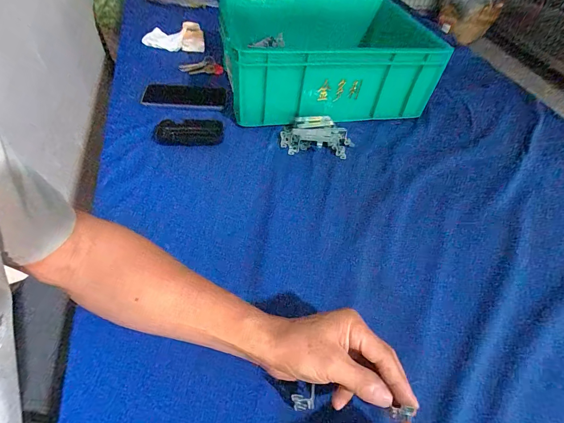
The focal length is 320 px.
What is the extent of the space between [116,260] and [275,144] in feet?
1.16

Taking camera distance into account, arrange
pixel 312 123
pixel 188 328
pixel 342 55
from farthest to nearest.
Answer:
pixel 312 123 → pixel 342 55 → pixel 188 328

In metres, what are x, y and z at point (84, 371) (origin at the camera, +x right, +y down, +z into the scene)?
(-0.206, 0.166, 0.330)

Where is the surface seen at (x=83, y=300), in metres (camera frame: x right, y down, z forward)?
(-0.205, 0.092, 0.328)

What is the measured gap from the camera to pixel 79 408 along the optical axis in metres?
0.32

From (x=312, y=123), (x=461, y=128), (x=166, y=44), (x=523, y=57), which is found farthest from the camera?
(x=523, y=57)

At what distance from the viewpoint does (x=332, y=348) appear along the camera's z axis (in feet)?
0.91

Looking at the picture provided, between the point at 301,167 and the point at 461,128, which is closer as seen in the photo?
the point at 301,167

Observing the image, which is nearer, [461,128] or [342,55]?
[342,55]

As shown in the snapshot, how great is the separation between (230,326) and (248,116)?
1.359 feet

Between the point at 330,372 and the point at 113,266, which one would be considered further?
the point at 113,266

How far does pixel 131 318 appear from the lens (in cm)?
32.3

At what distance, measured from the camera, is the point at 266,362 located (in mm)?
299

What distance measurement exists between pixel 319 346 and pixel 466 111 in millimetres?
636

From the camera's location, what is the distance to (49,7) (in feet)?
3.47

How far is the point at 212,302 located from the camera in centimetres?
31.6

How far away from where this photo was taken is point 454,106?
2.230 feet

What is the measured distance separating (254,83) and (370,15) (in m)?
0.42

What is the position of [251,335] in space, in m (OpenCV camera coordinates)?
(-0.029, 0.116, 0.299)

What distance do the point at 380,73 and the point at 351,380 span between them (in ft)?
1.69

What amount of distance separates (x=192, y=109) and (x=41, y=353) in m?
0.46

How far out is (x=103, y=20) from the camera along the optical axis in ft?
4.29

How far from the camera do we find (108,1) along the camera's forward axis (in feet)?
4.11
